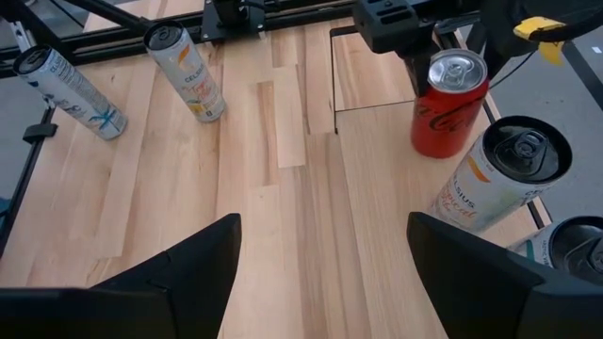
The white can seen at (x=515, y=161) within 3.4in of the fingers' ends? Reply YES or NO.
NO
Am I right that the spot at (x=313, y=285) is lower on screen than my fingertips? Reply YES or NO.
YES.
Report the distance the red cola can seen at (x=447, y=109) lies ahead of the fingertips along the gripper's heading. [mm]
It's 197mm.
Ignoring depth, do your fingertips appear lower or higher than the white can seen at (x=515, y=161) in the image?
The fingertips are lower in the image.
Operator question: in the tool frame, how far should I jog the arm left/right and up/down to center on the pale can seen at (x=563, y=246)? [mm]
Aligning the claw with the pale can seen at (x=563, y=246) in gripper coordinates takes 151mm to the right and 53mm down.
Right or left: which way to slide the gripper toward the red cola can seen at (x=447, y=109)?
Should be right.
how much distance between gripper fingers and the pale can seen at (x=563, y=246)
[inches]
The fingertips are 6.8in from the pale can seen at (x=563, y=246).
